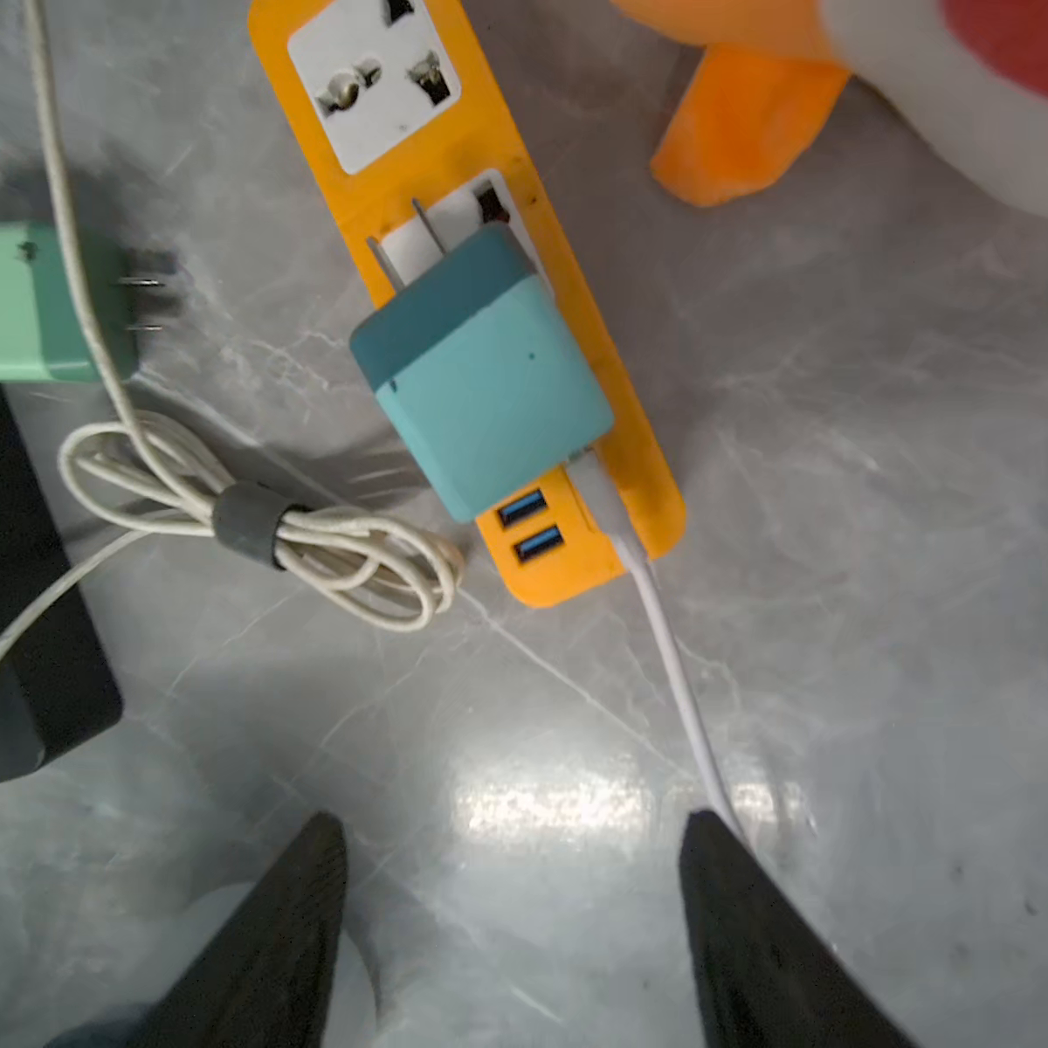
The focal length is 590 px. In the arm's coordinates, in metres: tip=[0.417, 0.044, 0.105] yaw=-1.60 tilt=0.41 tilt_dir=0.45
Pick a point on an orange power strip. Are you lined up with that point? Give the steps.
Orange power strip: at (564, 579)
Going straight down, the gripper lands at: (554, 652)
Error right in the picture: about 0.005 m
Error up in the picture: about 0.029 m
Picture right, in the arm's axes = (cos(yaw), sin(yaw)) = (cos(-1.60), sin(-1.60)) = (-0.029, -1.000)
Picture up, in the arm's axes = (-sin(yaw), cos(yaw)) = (1.000, -0.029)
Move = error right * picture right + error up * picture up = 0.005 * (-0.029, -1.000) + 0.029 * (1.000, -0.029) = (0.029, -0.006) m
Target = tip + move = (0.417, 0.044) + (0.029, -0.006) = (0.446, 0.038) m
Distance to move = sqrt(0.029^2 + (-0.006)^2) = 0.030 m
Lined up (within 0.02 m)? 0.030 >= 0.02, so no
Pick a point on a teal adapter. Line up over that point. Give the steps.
Teal adapter: at (485, 380)
Going straight down, the gripper lands at: (554, 652)
Error right in the picture: about -0.009 m
Error up in the picture: about 0.073 m
Picture right, in the arm's axes = (cos(yaw), sin(yaw)) = (cos(-1.60), sin(-1.60)) = (-0.029, -1.000)
Picture up, in the arm's axes = (-sin(yaw), cos(yaw)) = (1.000, -0.029)
Move = error right * picture right + error up * picture up = -0.009 * (-0.029, -1.000) + 0.073 * (1.000, -0.029) = (0.073, 0.007) m
Target = tip + move = (0.417, 0.044) + (0.073, 0.007) = (0.490, 0.051) m
Distance to move = sqrt(0.073^2 + 0.007^2) = 0.073 m
Already lined up (within 0.02 m)? 0.073 >= 0.02, so no
